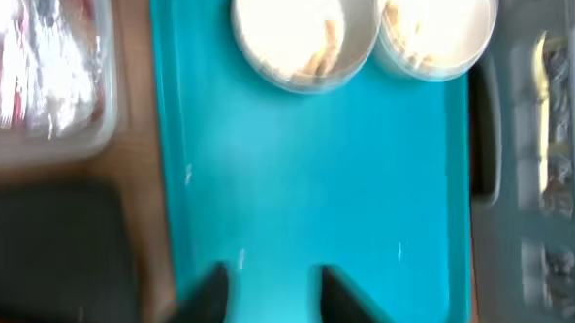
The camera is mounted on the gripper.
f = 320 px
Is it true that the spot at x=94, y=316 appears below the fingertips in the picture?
yes

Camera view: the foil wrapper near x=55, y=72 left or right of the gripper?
left

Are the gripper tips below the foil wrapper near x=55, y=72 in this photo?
yes

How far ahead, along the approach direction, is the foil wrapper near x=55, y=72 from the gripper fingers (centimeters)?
~15.8cm

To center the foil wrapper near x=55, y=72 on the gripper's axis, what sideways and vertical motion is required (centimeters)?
left 15.6cm / up 3.4cm

